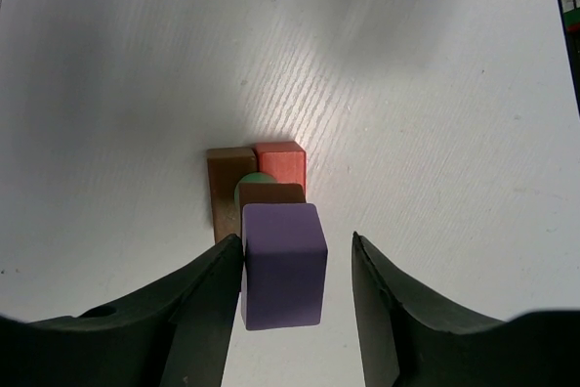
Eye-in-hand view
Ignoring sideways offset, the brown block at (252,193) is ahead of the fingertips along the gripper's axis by 28 millimetres.
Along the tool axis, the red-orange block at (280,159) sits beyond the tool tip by 89 millimetres.
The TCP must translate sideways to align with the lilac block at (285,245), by 4 millimetres left.
